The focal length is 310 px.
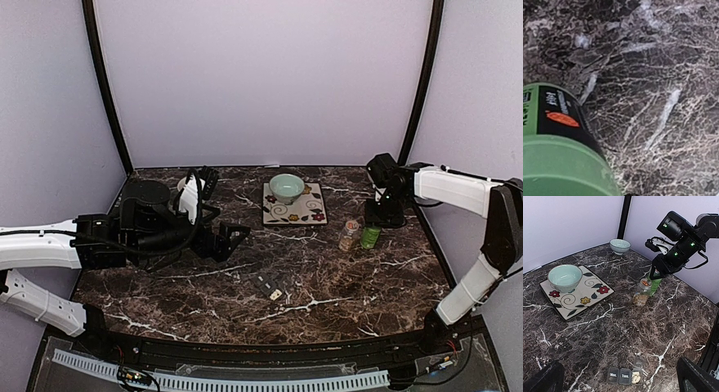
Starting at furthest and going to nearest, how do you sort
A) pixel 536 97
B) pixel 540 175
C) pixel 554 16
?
pixel 554 16 → pixel 536 97 → pixel 540 175

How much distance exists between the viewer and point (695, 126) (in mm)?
202

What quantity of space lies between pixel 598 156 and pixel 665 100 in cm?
10.0

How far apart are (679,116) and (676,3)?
0.069 m

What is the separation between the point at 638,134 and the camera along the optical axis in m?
0.193

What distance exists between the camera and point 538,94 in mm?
146

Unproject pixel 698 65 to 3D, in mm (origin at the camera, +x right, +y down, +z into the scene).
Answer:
(49, -19, 194)

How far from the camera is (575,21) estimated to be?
0.555ft

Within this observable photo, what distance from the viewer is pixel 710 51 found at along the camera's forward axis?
195 millimetres

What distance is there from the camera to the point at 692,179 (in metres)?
0.211

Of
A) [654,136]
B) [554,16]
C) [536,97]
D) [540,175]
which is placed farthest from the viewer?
[654,136]

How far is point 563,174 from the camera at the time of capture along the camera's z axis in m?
0.074

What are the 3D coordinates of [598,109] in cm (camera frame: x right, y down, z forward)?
(-1.3, 0.7, 18.3)

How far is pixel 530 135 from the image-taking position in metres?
0.096

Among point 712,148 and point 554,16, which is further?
point 712,148

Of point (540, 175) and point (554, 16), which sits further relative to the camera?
point (554, 16)

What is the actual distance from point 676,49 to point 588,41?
54 mm

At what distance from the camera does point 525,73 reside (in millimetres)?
168

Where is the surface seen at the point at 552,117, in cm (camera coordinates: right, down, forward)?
(-2.5, 0.7, 11.5)

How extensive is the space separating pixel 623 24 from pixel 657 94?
0.154 feet

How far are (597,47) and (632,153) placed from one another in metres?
0.069

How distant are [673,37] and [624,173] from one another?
0.289ft

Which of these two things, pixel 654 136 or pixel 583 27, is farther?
pixel 654 136
